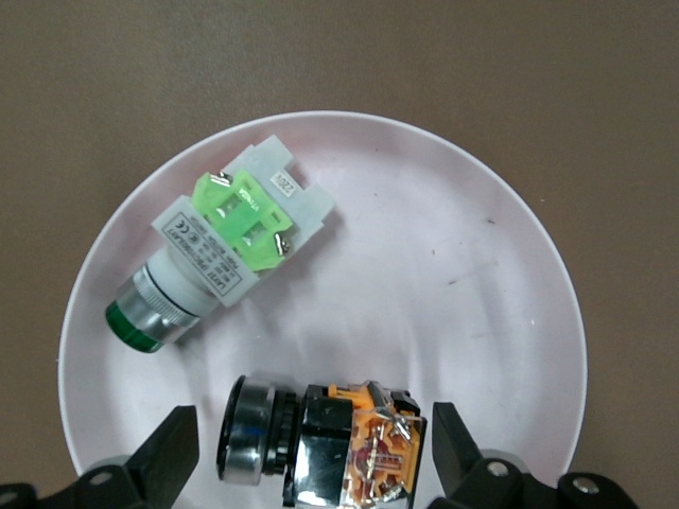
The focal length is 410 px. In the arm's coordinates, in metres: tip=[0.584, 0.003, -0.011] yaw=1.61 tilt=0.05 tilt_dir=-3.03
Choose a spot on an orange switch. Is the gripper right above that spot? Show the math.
Orange switch: at (328, 440)
Spot straight below the gripper: (317, 414)
Offset right in the image ≈ 0.006 m
Offset up in the image ≈ 0.004 m
Image right, in the arm's axes = (cos(yaw), sin(yaw)) = (cos(1.61), sin(1.61)) = (-0.039, 0.999)
Image up, in the arm's axes = (-sin(yaw), cos(yaw)) = (-0.999, -0.039)
Move = offset right × image right + offset up × image up = 0.006 × (-0.039, 0.999) + 0.004 × (-0.999, -0.039) = (-0.004, 0.006) m
Goal = tip + move = (0.584, 0.003) + (-0.004, 0.006) = (0.580, 0.009) m
Length of the move = √((-0.004)² + 0.006²) = 0.007 m
Lined up (within 0.02 m)? 0.007 < 0.02, so yes
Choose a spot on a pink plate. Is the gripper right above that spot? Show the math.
Pink plate: at (455, 266)
Spot straight below the gripper: (317, 414)
Offset right in the image ≈ 0.055 m
Offset up in the image ≈ 0.058 m
Image right, in the arm's axes = (cos(yaw), sin(yaw)) = (cos(1.61), sin(1.61)) = (-0.039, 0.999)
Image up, in the arm's axes = (-sin(yaw), cos(yaw)) = (-0.999, -0.039)
Move = offset right × image right + offset up × image up = 0.055 × (-0.039, 0.999) + 0.058 × (-0.999, -0.039) = (-0.060, 0.053) m
Goal = tip + move = (0.584, 0.003) + (-0.060, 0.053) = (0.524, 0.056) m
Length of the move = √((-0.060)² + 0.053²) = 0.080 m
Lined up (within 0.02 m)? 0.080 ≥ 0.02, so no
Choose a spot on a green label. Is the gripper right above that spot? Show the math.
Green label: at (229, 238)
Spot straight below the gripper: (317, 414)
Offset right in the image ≈ -0.024 m
Offset up in the image ≈ 0.071 m
Image right, in the arm's axes = (cos(yaw), sin(yaw)) = (cos(1.61), sin(1.61)) = (-0.039, 0.999)
Image up, in the arm's axes = (-sin(yaw), cos(yaw)) = (-0.999, -0.039)
Move = offset right × image right + offset up × image up = -0.024 × (-0.039, 0.999) + 0.071 × (-0.999, -0.039) = (-0.070, -0.027) m
Goal = tip + move = (0.584, 0.003) + (-0.070, -0.027) = (0.514, -0.024) m
Length of the move = √((-0.070)² + (-0.027)²) = 0.075 m
Lined up (within 0.02 m)? 0.075 ≥ 0.02, so no
